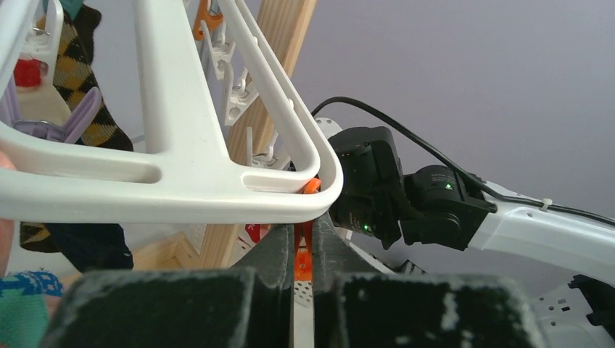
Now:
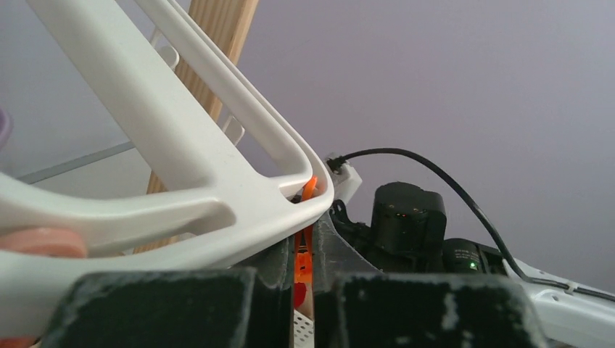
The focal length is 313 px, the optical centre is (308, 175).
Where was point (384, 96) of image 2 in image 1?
[374, 69]
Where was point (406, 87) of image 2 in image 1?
[394, 58]
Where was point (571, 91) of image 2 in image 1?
[556, 42]
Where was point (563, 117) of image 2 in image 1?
[551, 70]
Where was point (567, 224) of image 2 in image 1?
[570, 181]
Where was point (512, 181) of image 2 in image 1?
[508, 141]
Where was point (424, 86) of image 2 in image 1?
[411, 55]
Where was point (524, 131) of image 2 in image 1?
[514, 89]
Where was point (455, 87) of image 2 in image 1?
[440, 52]
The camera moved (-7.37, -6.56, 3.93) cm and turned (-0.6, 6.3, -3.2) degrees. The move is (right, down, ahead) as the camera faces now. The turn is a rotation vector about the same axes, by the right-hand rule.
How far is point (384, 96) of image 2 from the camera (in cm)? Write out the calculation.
In image 1: (374, 69)
Lens distortion: small
With the camera's turn undone = (374, 69) rotated by (0.6, -6.3, 3.2) degrees = (345, 70)
Disparity in x = 345 - 384 = -39 px
Pixels from centre = 345 - 308 = 37 px
Depth = (focal length × move right - pixels from centre × move ahead) / disparity = (313 × (-7.37) - 37 × 3.93) / (-39) = (-2306.81 - 145.41) / (-39) = -2452.22 / (-39) = 62.9 cm
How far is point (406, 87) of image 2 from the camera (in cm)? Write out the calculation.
In image 1: (394, 58)
Lens distortion: small
With the camera's turn undone = (394, 58) rotated by (0.6, -6.3, 3.2) degrees = (364, 61)
Disparity in x = 364 - 406 = -42 px
Pixels from centre = 364 - 308 = 56 px
Depth = (focal length × move right - pixels from centre × move ahead) / disparity = (313 × (-7.37) - 56 × 3.93) / (-42) = (-2306.81 - 220.08) / (-42) = -2526.89 / (-42) = 60.2 cm
